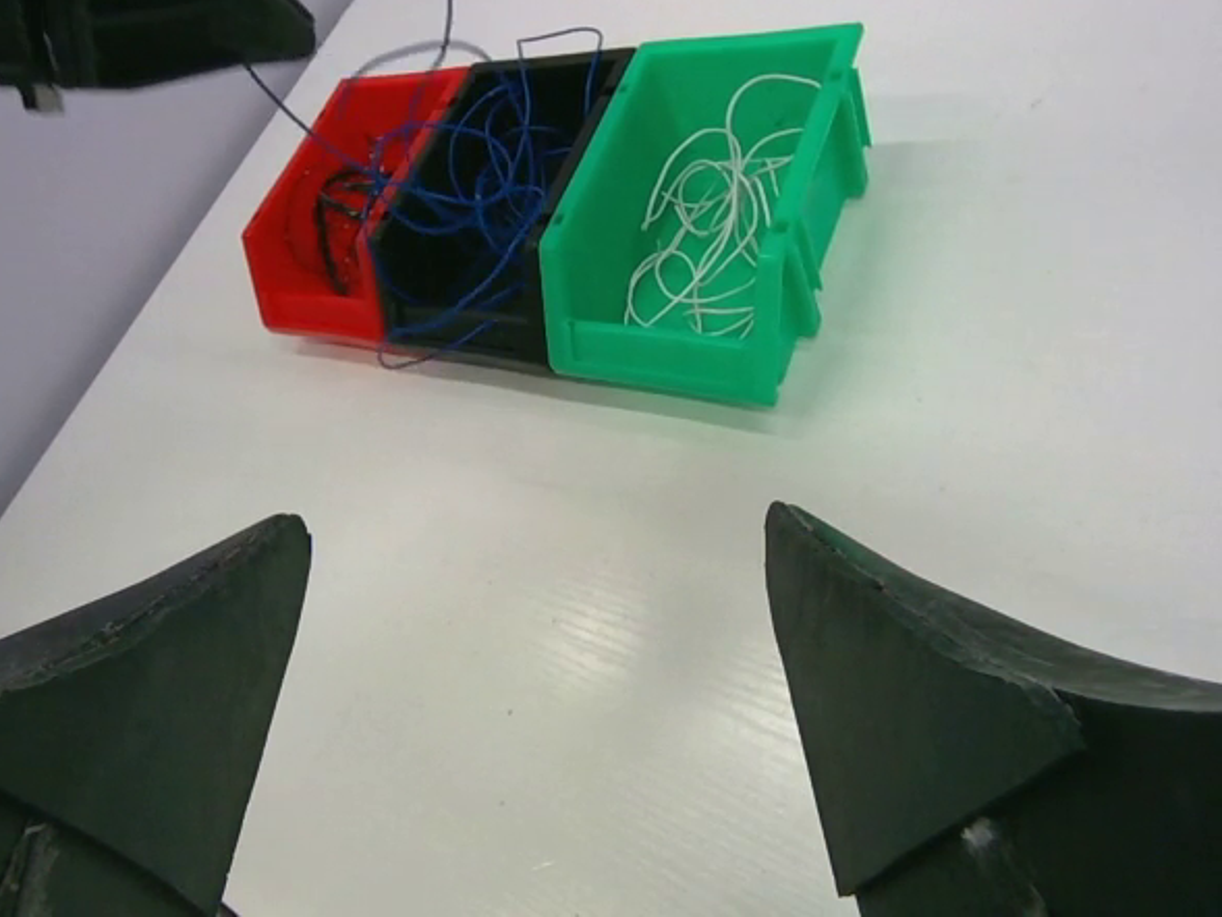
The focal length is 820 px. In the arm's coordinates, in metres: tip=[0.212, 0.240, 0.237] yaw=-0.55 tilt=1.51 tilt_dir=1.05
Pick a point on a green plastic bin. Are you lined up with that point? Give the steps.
Green plastic bin: at (675, 92)
Going straight down, the gripper lands at: (808, 779)
Gap right in the picture: about 0.007 m (measured in the arm's xy plane; from this camera angle, the point appears left of the landing spot)
Gap up in the picture: about 0.335 m
Picture right, in the arm's axes = (cos(yaw), sin(yaw)) = (cos(-0.55), sin(-0.55)) = (0.853, -0.523)
Picture up, in the arm's axes = (-sin(yaw), cos(yaw)) = (0.523, 0.853)
Move = gap right * picture right + gap up * picture up = 0.007 * (0.853, -0.523) + 0.335 * (0.523, 0.853) = (0.181, 0.282) m
Target = tip + move = (0.212, 0.240) + (0.181, 0.282) = (0.393, 0.522) m
Length of the move = sqrt(0.181^2 + 0.282^2) = 0.335 m
Lined up (within 0.02 m)? 0.335 >= 0.02, so no
